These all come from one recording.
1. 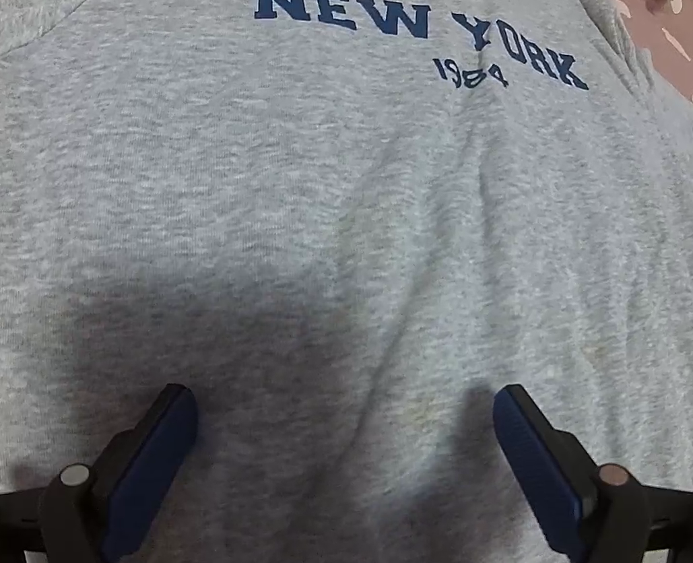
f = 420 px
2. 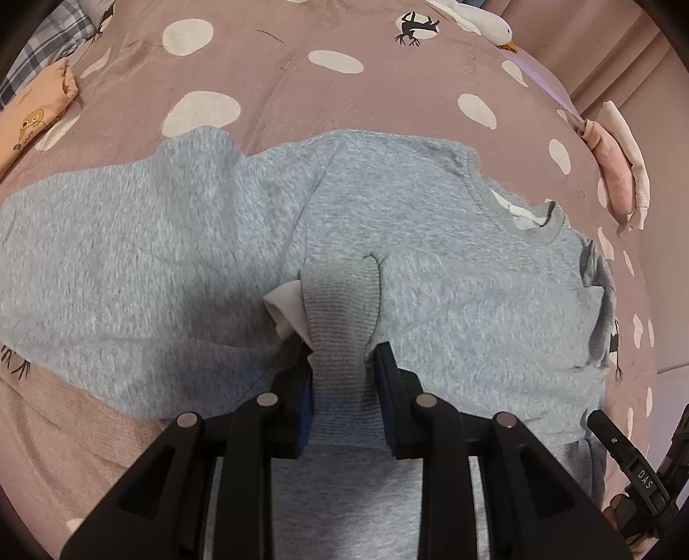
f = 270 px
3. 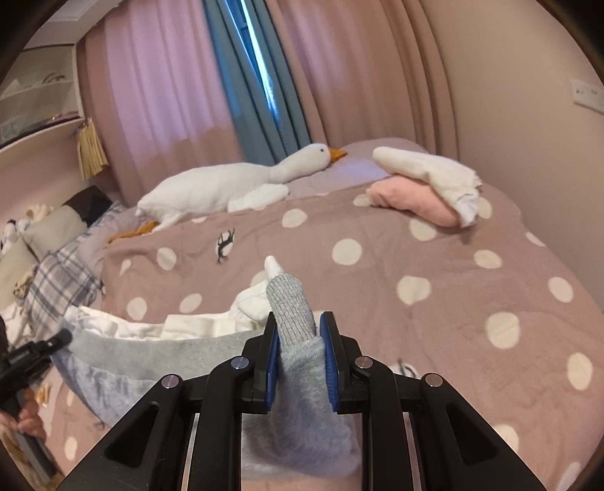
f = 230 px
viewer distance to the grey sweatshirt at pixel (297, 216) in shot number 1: 12.5 centimeters
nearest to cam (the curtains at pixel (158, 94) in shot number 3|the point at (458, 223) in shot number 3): The point at (458, 223) in shot number 3
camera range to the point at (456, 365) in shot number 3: 24.8 centimeters
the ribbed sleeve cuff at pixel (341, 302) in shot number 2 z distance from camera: 11.3 centimeters
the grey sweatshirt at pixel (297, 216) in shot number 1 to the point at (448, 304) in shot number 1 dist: 5.4 centimeters
